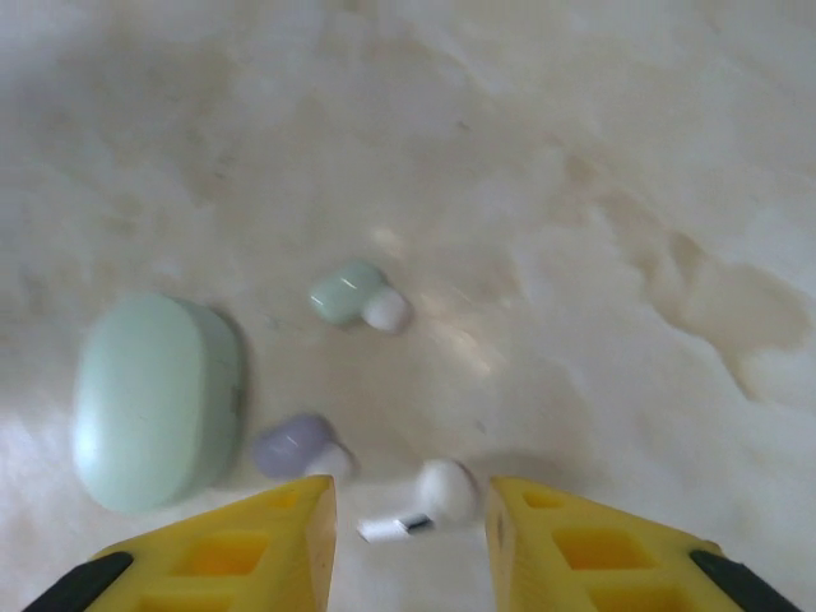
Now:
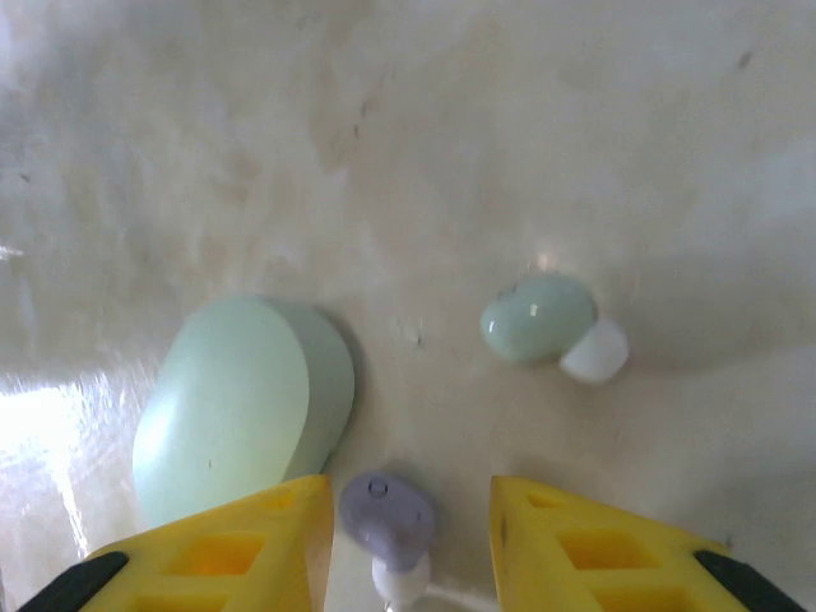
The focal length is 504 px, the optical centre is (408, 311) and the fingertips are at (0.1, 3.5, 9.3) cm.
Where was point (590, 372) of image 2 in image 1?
[384, 324]
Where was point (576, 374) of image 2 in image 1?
[375, 326]
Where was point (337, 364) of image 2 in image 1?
[225, 341]
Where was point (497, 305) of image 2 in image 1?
[319, 282]
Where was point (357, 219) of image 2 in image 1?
[224, 240]
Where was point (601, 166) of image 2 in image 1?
[386, 193]
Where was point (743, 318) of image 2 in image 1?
[474, 282]
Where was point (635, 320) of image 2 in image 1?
[412, 289]
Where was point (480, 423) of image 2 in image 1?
[320, 375]
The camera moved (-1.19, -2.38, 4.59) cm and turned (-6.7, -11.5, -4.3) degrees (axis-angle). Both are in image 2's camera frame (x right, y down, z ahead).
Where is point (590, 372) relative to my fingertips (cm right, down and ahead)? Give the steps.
In image 1: (384, 324)
Lens distortion: small
Without the rotation = (384, 324) rotated by (6.7, 11.5, 4.3) degrees = (487, 267)
Shift in y = 267 - 372 = -105 px
Pixels from centre = 267 - 311 = -44 px
Depth = (focal length × move down - pixels from centre × move ahead) / shift = (504 × (-2.38) - (-44) × 4.59) / (-105) = (-1199.52 - (-201.96)) / (-105) = -997.56 / (-105) = 9.5 cm
Right of the camera = (x - centre x) × depth / focal length = (590 - 408) × 9.5 / 504 = 3.4 cm
Down from the camera = (y - centre y) × depth / focal length = (372 - 311) × 9.5 / 504 = 1.1 cm
Offset = (right, down, depth) - fingertips = (3.4, 1.1, 9.5) - (0.1, 3.5, 9.3) = (3.3, -2.4, 0.2) cm
Would closing now pinch that exact spot? no
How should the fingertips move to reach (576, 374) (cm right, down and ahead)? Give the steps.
In image 1: (375, 326)
Lens distortion: small
Without the rotation = (375, 326) rotated by (6.7, 11.5, 4.3) degrees = (478, 268)
Shift in y = 268 - 374 = -106 px
Pixels from centre = 268 - 311 = -43 px
Depth = (focal length × move down - pixels from centre × move ahead) / shift = (504 × (-2.38) - (-43) × 4.59) / (-106) = (-1199.52 - (-197.37)) / (-106) = -1002.15 / (-106) = 9.5 cm
Right of the camera = (x - centre x) × depth / focal length = (576 - 408) × 9.5 / 504 = 3.2 cm
Down from the camera = (y - centre y) × depth / focal length = (374 - 311) × 9.5 / 504 = 1.2 cm
Offset = (right, down, depth) - fingertips = (3.2, 1.2, 9.5) - (0.1, 3.5, 9.3) = (3.1, -2.3, 0.2) cm
Would closing now pinch that exact spot? no
